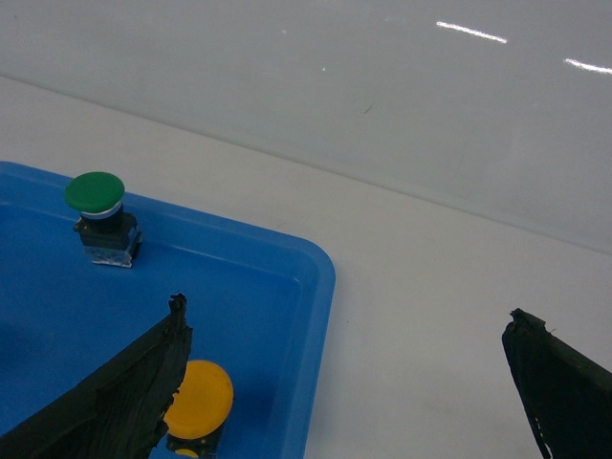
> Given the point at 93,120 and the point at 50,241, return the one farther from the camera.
the point at 93,120
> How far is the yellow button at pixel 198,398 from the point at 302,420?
0.08m
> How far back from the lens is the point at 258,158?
0.44m
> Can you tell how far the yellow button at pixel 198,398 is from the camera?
0.19m
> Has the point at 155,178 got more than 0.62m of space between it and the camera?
no
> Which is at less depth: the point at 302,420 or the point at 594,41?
the point at 302,420
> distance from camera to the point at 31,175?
0.32m
